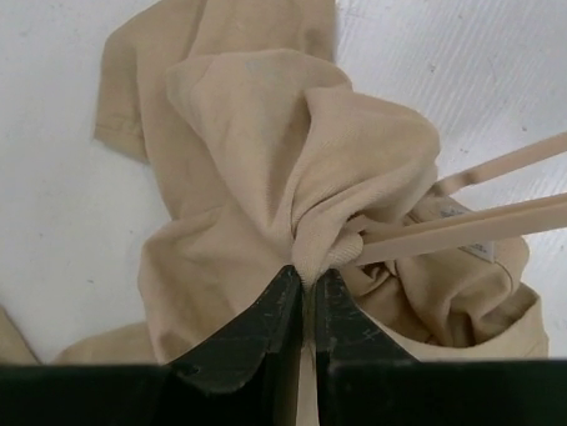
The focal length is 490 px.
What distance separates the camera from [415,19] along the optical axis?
27.1cm

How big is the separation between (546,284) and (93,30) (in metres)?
0.301

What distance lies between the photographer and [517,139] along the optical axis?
0.271 metres

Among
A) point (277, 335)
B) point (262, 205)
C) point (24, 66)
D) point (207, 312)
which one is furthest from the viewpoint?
point (24, 66)

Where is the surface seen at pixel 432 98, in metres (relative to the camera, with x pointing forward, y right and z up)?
(0.274, 0.085, 0.066)

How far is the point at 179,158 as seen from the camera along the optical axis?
26.7 cm

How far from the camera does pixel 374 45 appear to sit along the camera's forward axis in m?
0.274

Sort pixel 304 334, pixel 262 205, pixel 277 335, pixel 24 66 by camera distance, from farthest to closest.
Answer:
1. pixel 24 66
2. pixel 262 205
3. pixel 304 334
4. pixel 277 335

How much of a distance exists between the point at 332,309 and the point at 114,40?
0.768 feet

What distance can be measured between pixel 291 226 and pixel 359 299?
0.451ft

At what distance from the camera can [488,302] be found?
0.242 metres

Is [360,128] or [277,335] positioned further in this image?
[360,128]

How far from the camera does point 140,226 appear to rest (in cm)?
29.5

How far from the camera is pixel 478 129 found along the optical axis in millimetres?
272

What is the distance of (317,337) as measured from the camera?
0.297ft

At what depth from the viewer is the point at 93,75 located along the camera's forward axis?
29.1 cm

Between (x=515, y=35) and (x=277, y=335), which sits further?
(x=515, y=35)

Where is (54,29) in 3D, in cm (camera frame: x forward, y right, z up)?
(29.0, -12.9, 10.4)

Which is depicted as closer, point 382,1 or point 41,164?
point 382,1

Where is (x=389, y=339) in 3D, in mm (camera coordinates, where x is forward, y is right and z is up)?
(87, 19, -23)

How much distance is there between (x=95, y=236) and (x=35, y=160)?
0.183 ft

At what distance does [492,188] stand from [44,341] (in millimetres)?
284

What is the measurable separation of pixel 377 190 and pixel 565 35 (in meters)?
0.205
